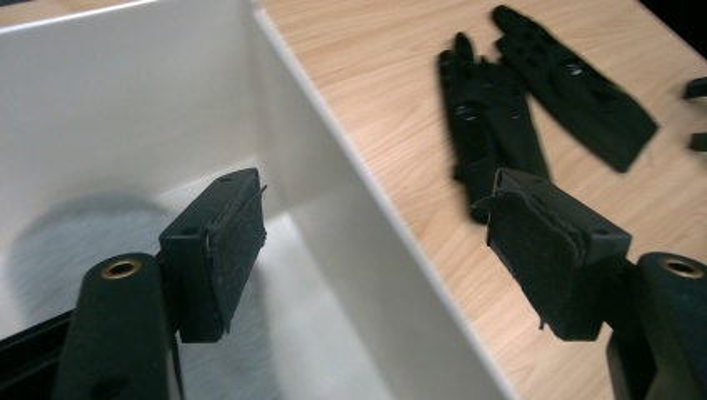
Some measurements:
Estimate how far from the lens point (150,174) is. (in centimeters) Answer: 23.4
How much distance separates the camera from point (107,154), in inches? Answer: 7.9
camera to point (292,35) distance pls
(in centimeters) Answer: 35.8
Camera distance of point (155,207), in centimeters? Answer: 20.8
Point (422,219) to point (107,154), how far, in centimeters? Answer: 22.2
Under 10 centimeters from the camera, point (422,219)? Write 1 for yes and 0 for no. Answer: 0
